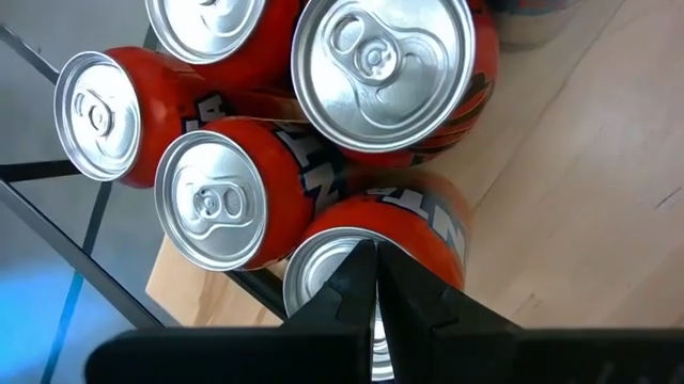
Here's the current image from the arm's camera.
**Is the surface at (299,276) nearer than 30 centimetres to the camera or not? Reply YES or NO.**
YES

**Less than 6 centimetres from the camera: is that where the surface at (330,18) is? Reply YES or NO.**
NO

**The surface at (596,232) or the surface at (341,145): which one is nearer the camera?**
The surface at (341,145)

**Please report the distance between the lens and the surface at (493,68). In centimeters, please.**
Approximately 10.0 centimetres

